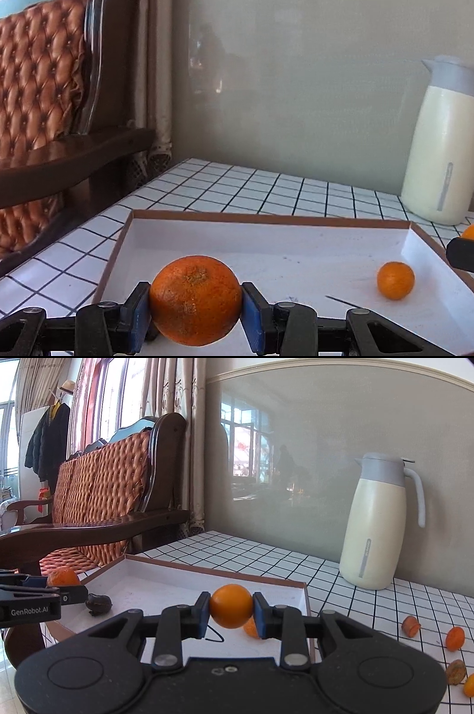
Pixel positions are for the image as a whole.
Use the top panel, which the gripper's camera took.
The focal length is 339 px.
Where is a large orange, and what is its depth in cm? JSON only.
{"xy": [195, 293], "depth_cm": 12.8}
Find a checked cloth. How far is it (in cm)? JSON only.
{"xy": [242, 186], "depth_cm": 57.4}
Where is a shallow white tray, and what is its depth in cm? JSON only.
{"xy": [467, 283], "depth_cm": 24.5}
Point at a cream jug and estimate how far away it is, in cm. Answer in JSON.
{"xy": [443, 149], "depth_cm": 42.0}
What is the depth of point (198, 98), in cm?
70.1
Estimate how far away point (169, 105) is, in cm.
70.0
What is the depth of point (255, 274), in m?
0.33
